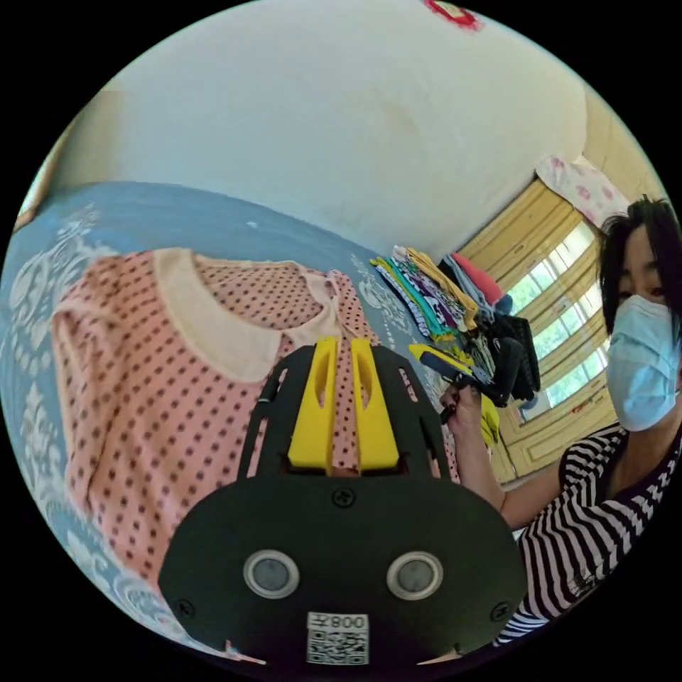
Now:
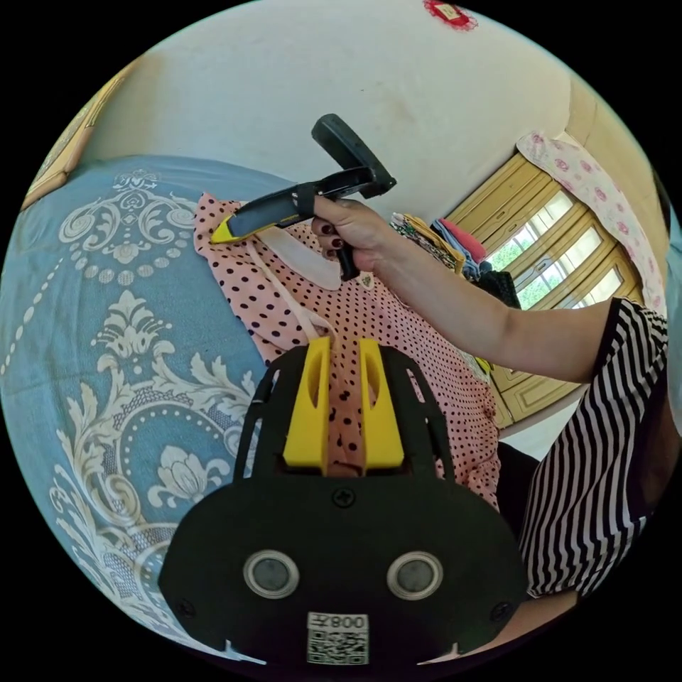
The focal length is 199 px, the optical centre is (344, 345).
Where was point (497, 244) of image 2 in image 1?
[514, 282]
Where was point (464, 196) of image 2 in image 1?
[481, 228]
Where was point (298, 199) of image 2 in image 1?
moved
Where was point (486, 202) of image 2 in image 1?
[504, 235]
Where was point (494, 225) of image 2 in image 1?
[512, 261]
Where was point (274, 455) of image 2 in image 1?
on the gripper
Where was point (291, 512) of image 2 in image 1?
on the gripper
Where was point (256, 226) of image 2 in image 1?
moved
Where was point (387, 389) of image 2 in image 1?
moved
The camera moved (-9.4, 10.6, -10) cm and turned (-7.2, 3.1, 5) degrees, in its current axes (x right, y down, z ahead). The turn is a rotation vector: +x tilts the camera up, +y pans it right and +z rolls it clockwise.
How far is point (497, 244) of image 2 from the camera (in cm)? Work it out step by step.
In image 1: (514, 282)
Lens distortion: too large to triangulate
Estimated depth ≈ 109.0 cm
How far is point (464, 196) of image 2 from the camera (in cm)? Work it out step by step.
In image 1: (481, 228)
Lens distortion: too large to triangulate
Estimated depth ≈ 112.6 cm
